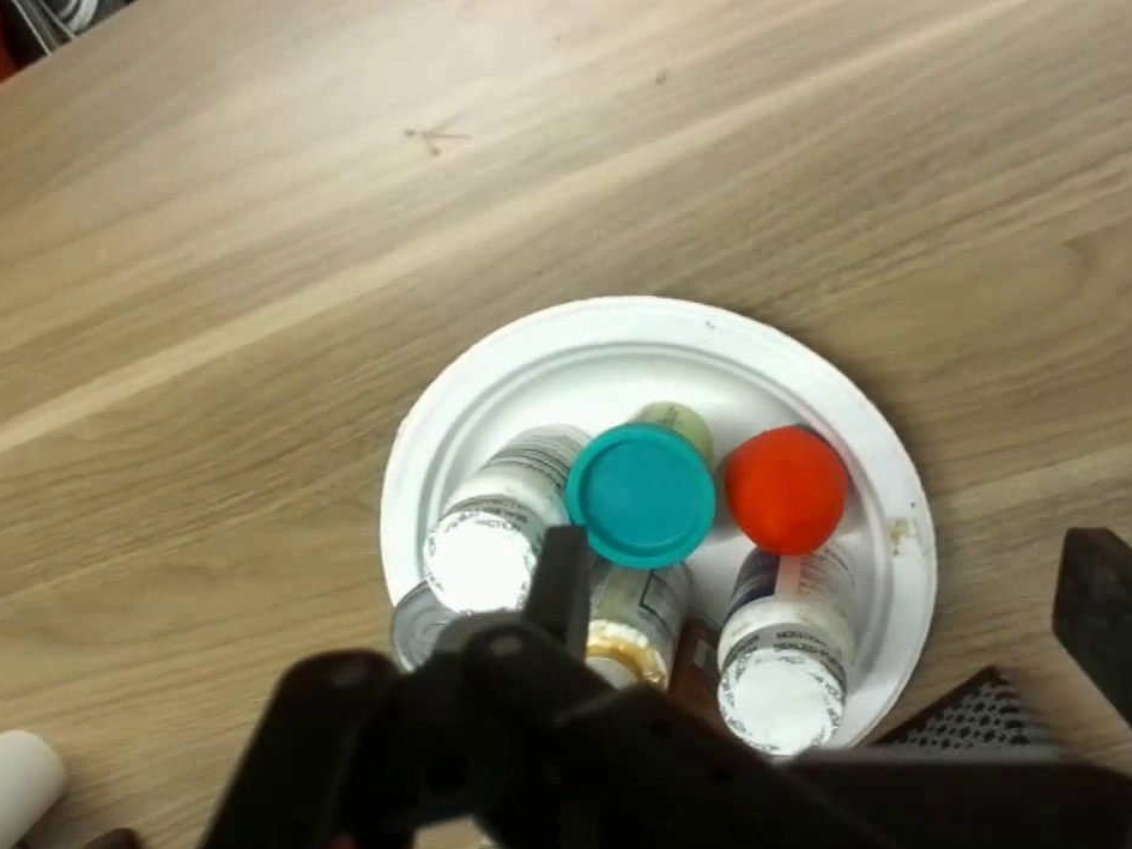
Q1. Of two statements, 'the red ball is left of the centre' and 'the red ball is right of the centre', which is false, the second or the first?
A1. the first

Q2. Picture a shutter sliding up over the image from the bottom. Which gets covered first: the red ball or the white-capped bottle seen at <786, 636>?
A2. the white-capped bottle

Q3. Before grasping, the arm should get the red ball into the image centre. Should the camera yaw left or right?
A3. right

